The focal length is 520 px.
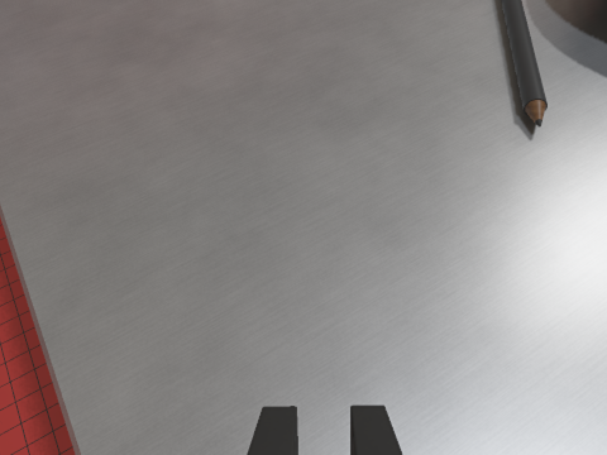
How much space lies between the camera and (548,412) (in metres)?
0.145

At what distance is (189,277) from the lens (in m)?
0.181

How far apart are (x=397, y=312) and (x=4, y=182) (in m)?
0.167

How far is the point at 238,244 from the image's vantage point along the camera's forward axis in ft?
0.618

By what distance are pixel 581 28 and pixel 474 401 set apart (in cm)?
20.3

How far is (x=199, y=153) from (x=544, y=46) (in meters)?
0.171

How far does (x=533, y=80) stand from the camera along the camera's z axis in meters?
0.219

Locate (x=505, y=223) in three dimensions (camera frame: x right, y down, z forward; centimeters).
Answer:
(7.2, -0.2, 18.6)

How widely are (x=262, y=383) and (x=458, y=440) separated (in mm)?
57

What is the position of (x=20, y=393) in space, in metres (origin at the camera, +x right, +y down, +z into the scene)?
(-0.490, 0.289, 0.915)

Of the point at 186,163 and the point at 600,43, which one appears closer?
the point at 186,163

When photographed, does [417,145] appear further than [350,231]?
Yes

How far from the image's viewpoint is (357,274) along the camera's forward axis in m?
0.177

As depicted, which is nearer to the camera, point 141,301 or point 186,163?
point 141,301

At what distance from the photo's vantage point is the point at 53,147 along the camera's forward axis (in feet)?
0.746

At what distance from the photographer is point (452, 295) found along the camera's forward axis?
17.0 cm

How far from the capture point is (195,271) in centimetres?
18.2
